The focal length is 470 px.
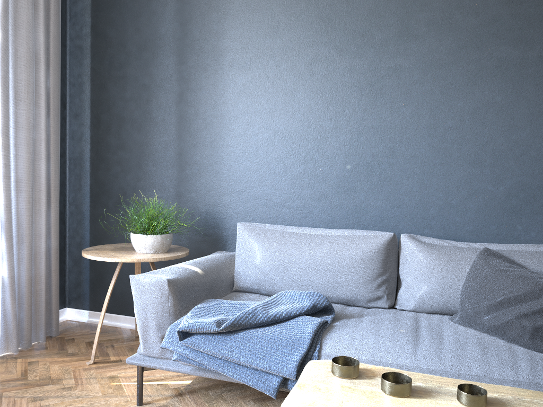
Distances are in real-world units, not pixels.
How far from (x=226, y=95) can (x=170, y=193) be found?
726mm

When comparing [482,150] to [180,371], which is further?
[482,150]

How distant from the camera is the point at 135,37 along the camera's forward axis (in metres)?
3.07

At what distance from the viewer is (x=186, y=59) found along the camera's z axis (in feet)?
9.73

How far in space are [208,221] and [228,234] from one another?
0.16 metres

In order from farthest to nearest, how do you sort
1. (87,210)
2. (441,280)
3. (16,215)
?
1. (87,210)
2. (16,215)
3. (441,280)

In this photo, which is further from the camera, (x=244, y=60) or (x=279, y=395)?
(x=244, y=60)

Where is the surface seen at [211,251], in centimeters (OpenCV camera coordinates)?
(-38, 26, 299)

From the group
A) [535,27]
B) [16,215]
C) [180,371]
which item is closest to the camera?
[180,371]

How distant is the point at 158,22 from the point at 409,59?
1591mm

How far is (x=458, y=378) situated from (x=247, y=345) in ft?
2.62

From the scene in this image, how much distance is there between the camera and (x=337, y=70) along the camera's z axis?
2.68 metres

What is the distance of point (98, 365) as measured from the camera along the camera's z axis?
2558mm

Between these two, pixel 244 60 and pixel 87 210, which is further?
pixel 87 210

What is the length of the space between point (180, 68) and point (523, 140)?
2030mm

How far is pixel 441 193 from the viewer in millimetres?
2547

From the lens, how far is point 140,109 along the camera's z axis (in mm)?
3085

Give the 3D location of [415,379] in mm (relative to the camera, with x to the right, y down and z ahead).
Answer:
(366, 427, 1192)

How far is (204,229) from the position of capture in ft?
9.81

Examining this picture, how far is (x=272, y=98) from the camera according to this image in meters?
2.81

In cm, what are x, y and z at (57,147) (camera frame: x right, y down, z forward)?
(-133, -39, 291)

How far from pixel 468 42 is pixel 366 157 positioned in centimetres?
79

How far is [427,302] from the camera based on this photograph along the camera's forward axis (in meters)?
2.22
